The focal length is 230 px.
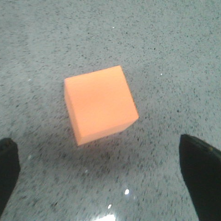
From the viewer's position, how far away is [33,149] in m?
0.25

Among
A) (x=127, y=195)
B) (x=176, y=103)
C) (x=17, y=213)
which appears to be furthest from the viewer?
(x=176, y=103)

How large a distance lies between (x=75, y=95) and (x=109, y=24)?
150 mm

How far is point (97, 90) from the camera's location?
221 millimetres

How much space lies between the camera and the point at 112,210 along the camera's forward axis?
0.829 ft

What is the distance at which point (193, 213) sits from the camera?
26.4cm

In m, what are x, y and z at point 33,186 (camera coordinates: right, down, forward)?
(-0.082, 0.081, 0.244)

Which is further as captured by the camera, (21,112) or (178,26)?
(178,26)

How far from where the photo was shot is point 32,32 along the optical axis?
0.29 metres

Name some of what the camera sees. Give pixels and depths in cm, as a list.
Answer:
- orange cube [100,103]: 22.0 cm

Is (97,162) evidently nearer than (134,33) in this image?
Yes

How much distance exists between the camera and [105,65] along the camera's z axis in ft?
0.97

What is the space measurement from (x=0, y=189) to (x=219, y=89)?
30.8 cm

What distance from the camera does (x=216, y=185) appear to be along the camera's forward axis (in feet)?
0.26

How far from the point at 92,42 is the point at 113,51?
1.24 inches

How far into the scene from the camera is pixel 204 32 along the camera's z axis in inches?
13.49

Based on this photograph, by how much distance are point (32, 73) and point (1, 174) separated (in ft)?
0.71

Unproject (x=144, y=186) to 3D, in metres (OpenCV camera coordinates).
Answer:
(0.038, 0.085, 0.263)
